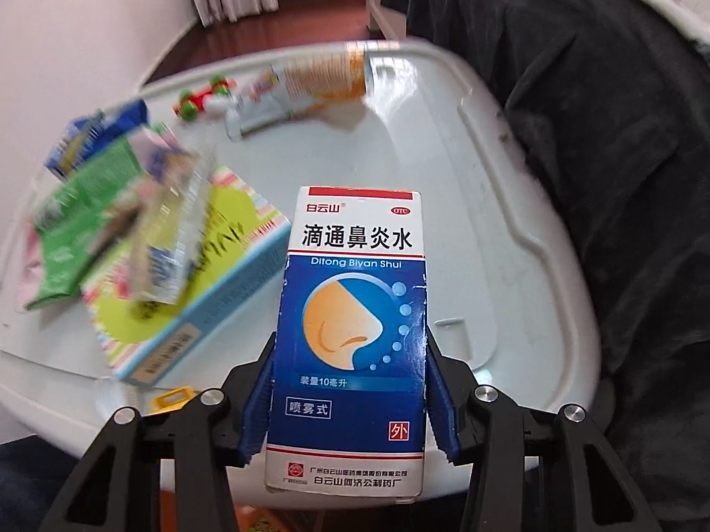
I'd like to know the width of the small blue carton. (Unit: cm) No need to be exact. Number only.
5
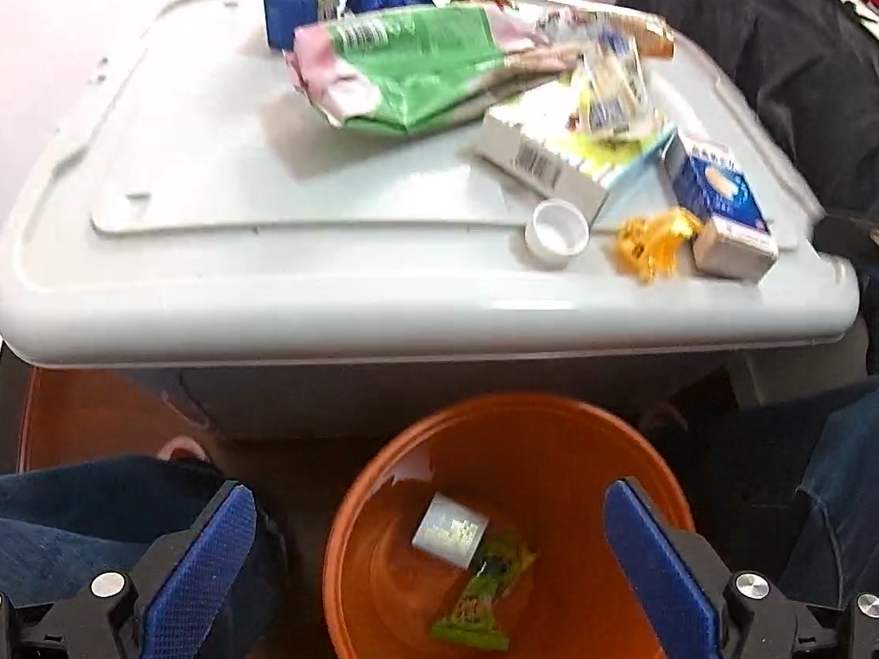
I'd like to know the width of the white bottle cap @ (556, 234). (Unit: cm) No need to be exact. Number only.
3
